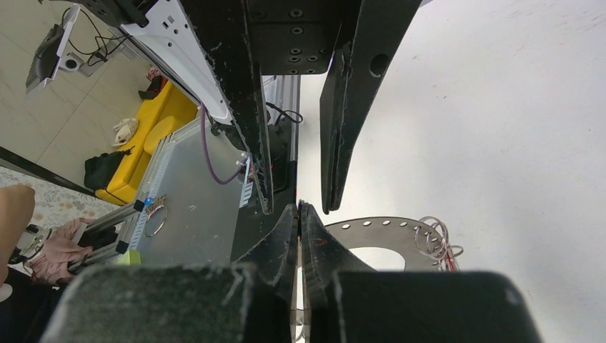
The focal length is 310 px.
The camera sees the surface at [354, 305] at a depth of 1.2 in.
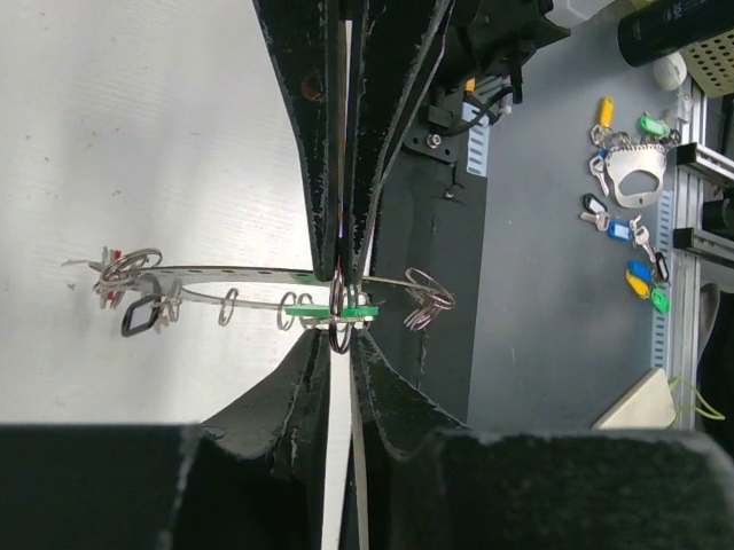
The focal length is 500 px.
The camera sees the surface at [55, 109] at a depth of 12.8 in.
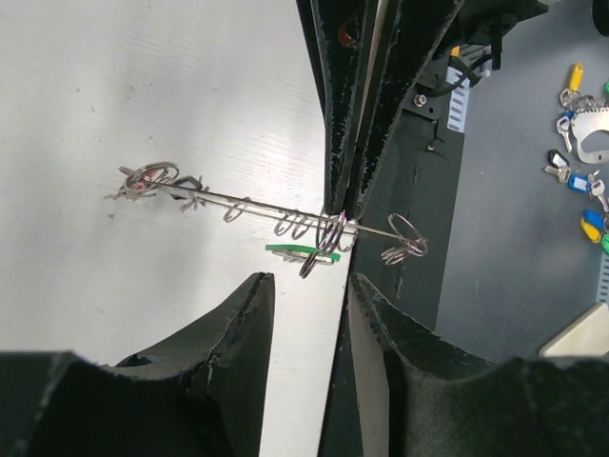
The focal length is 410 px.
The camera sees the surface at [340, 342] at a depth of 17.3 in.
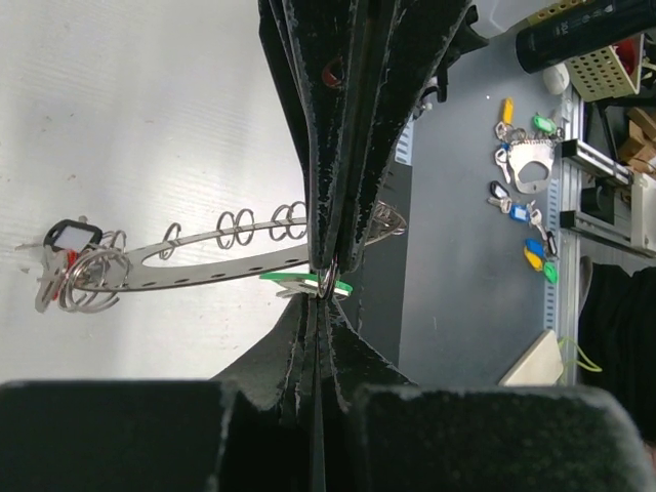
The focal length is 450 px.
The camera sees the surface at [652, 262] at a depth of 40.5 in.
